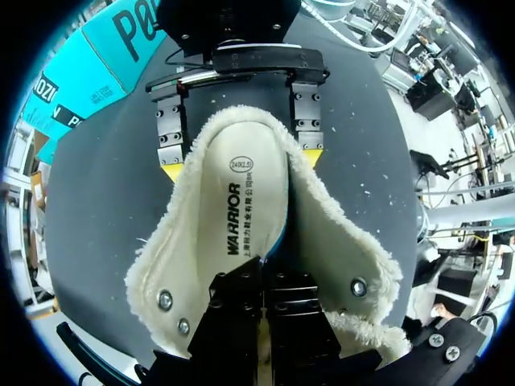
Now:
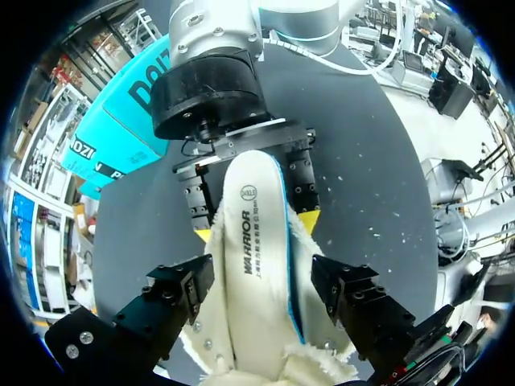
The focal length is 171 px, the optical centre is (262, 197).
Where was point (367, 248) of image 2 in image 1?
[358, 204]
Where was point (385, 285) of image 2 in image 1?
hidden
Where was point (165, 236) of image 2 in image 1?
[124, 184]
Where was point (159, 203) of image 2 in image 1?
[120, 145]
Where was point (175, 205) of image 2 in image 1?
[139, 145]
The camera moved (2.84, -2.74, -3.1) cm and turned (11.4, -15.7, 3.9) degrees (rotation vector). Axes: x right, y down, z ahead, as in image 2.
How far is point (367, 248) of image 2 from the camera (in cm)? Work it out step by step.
In image 1: (358, 204)
Lens distortion: too large to triangulate
Depth ~ 15.1 cm
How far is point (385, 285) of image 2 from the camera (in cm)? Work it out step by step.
In image 1: hidden, so can't triangulate
Depth ~ 13.2 cm
